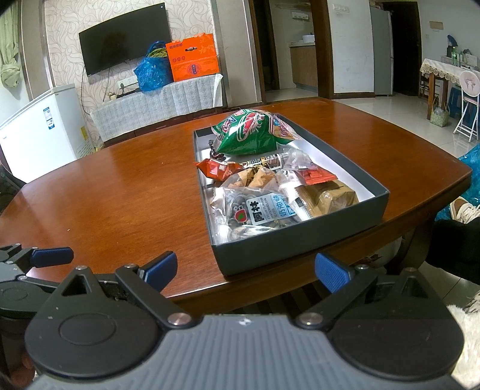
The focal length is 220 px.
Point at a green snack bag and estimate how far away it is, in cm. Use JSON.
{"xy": [249, 132], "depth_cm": 33.6}
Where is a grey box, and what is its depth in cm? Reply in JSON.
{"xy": [239, 256], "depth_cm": 18.5}
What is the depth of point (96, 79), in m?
1.755
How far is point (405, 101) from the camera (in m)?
2.607
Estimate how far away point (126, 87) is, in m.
1.943
